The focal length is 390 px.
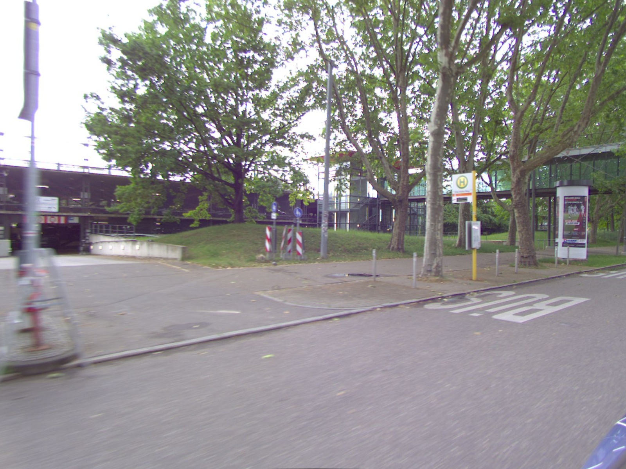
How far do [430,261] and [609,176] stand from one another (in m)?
22.6

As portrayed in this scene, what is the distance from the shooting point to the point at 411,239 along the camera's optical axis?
27.6 meters

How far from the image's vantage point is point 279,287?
32.3 ft

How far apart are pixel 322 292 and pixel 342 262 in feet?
22.6

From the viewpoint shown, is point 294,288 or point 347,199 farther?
point 347,199

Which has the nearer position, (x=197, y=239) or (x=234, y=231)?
(x=197, y=239)

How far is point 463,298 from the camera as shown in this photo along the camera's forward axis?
30.0ft

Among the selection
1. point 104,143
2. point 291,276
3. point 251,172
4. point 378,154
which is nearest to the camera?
point 291,276

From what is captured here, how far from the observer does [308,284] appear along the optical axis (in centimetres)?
1044

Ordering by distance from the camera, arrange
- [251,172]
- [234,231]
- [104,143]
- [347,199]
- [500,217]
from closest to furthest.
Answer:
1. [104,143]
2. [234,231]
3. [251,172]
4. [347,199]
5. [500,217]

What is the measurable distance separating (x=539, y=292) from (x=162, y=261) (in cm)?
1231

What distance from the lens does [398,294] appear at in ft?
30.1

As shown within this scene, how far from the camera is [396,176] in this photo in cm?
2466

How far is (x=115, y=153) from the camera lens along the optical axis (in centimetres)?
2029

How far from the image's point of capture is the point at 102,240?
26.4 meters

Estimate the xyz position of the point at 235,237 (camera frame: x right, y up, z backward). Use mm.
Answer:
(-3802, -145, -19145)

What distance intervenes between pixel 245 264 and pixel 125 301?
650 cm

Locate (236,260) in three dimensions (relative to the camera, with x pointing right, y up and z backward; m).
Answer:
(-2.96, -0.97, -15.09)

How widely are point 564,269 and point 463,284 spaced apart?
7639 millimetres

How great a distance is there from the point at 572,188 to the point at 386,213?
33183 mm

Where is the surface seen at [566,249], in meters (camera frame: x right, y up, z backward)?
(12.88, -0.74, -19.60)

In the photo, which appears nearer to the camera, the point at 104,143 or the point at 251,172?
the point at 104,143

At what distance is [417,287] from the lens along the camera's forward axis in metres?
10.2
